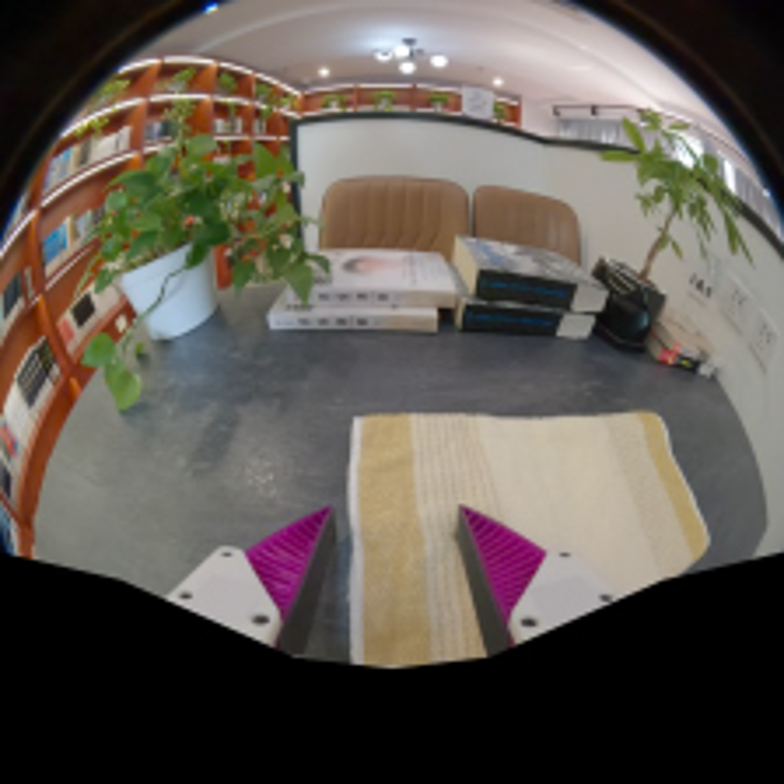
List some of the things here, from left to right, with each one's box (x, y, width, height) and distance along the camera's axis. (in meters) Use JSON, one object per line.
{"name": "white plant pot", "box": [119, 245, 98, 95], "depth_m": 0.353}
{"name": "thick book", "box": [266, 290, 172, 42], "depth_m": 0.360}
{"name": "thick book", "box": [312, 248, 146, 60], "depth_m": 0.368}
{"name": "brown leather chair", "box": [318, 175, 151, 87], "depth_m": 0.734}
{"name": "beige striped towel", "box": [350, 413, 357, 255], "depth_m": 0.192}
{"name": "thick book", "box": [452, 238, 157, 74], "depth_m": 0.323}
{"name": "thick book", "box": [455, 298, 140, 42], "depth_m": 0.355}
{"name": "brown leather chair", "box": [472, 186, 109, 80], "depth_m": 0.758}
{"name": "black plant pot", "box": [592, 259, 73, 91], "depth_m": 0.321}

